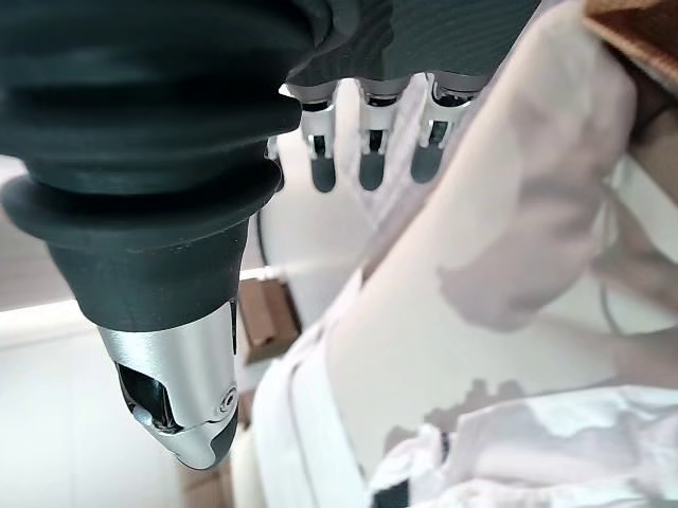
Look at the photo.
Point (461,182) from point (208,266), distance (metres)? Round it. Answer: approx 0.41 metres
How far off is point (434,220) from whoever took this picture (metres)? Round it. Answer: It's about 0.44 metres away.
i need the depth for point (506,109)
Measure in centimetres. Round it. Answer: The depth is 39 centimetres.
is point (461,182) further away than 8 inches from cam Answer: yes
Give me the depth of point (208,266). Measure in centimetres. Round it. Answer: Its depth is about 7 centimetres.
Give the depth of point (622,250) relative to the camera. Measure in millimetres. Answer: 302 millimetres from the camera.
